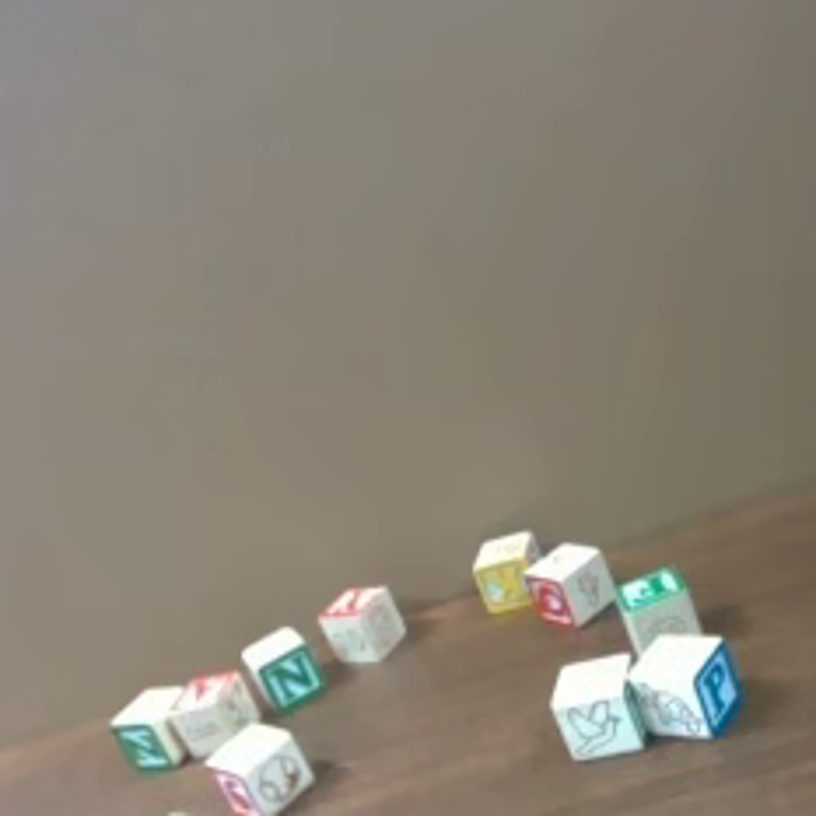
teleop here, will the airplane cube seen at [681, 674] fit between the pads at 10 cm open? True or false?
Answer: true
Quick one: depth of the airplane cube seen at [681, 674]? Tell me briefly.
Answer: The camera is separated from the airplane cube seen at [681, 674] by 43.7 cm.
